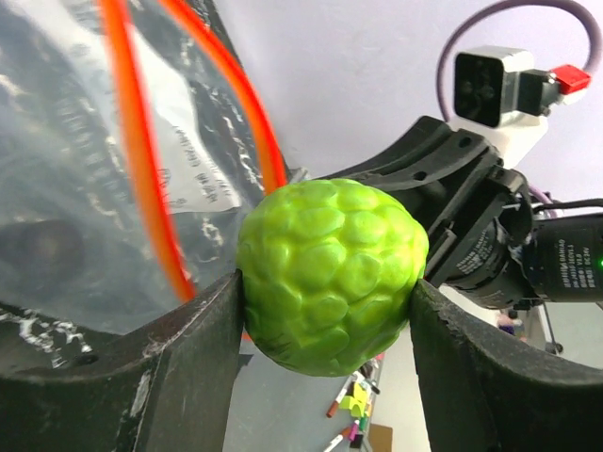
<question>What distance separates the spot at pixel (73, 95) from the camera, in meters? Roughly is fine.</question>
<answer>0.42m</answer>
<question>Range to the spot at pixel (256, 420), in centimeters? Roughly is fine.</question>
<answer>58cm</answer>
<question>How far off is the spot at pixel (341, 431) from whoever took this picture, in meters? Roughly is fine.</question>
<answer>0.80m</answer>
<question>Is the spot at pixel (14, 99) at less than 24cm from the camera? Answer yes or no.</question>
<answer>No</answer>
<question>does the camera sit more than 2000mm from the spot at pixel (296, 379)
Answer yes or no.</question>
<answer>No</answer>
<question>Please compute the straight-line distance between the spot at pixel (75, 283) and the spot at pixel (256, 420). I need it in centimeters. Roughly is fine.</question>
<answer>33cm</answer>
